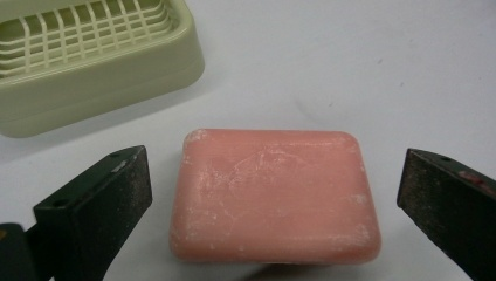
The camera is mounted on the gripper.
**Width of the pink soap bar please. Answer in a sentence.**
For the pink soap bar, the width is 2.0 inches.

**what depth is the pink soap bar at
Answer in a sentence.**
The pink soap bar is at a depth of 3.6 inches.

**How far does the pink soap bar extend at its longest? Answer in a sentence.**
Tip to tip, the pink soap bar measures about 2.9 inches.

